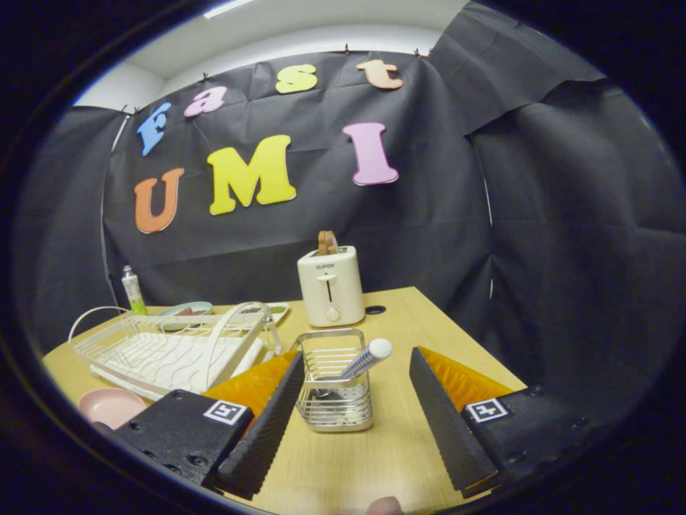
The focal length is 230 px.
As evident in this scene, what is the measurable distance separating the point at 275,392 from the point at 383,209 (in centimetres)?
75.7

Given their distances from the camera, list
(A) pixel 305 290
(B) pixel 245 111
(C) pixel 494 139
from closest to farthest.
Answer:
(A) pixel 305 290 < (C) pixel 494 139 < (B) pixel 245 111

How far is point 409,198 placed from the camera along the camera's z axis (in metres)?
0.77

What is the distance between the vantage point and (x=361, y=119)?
2.429ft

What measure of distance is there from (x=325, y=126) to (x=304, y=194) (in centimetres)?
32.6

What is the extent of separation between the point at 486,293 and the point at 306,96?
3.922 feet

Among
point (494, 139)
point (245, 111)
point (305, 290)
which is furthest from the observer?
point (245, 111)

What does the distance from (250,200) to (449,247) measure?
747 mm

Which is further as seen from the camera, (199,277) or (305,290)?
(199,277)

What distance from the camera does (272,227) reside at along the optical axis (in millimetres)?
774

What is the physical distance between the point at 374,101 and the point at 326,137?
0.29 m

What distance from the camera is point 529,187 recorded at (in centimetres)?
47.6

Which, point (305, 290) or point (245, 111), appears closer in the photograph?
point (305, 290)

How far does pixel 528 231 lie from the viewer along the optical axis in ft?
1.72

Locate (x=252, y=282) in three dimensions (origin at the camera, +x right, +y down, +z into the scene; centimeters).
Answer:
(-32.9, 10.3, 78.7)

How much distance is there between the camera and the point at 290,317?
550 mm

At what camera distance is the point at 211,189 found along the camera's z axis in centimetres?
75.0

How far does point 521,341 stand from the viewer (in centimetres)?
56.2

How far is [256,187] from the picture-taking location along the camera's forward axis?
29.95 inches

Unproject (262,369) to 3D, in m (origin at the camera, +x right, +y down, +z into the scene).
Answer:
(-0.049, 0.075, 0.115)

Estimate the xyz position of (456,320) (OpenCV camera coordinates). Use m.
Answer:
(0.454, 0.292, 0.816)

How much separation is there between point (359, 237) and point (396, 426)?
678 millimetres
